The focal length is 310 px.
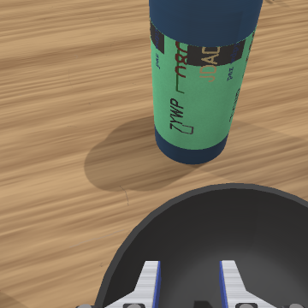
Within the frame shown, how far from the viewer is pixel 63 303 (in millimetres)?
143

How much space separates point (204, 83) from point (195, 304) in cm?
9.6

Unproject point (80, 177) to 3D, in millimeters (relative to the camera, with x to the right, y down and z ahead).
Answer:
(-40, 13, 180)

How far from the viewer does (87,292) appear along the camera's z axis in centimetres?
14.5

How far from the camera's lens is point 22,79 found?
0.228 meters

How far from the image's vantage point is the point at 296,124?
198 mm

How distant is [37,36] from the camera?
0.257 metres

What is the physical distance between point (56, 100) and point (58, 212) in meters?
0.082

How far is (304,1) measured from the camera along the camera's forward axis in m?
0.286

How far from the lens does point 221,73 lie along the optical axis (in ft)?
0.419

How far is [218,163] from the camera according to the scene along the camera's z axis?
0.597ft

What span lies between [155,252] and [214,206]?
35mm

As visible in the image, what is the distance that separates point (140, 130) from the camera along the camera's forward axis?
0.651ft

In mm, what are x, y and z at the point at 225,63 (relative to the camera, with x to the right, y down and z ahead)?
(29, -37, 124)

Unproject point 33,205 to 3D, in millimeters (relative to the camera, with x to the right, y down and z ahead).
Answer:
(-62, 27, 171)
